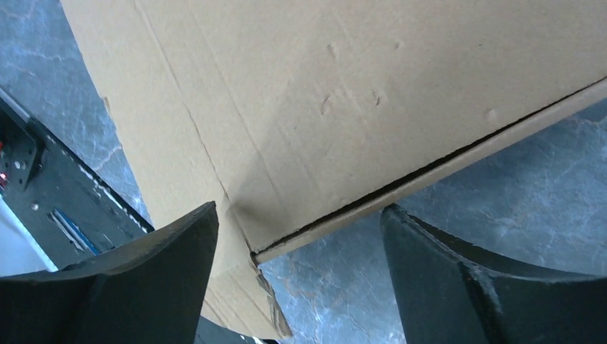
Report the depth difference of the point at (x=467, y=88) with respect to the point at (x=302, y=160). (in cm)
-2.7 cm
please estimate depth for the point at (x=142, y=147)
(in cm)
19.3 cm
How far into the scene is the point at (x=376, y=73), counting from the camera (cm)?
13.0 cm
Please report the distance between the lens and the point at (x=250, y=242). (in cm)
15.6 cm
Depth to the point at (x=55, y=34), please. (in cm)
35.3 cm
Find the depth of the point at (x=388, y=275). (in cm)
18.8 cm
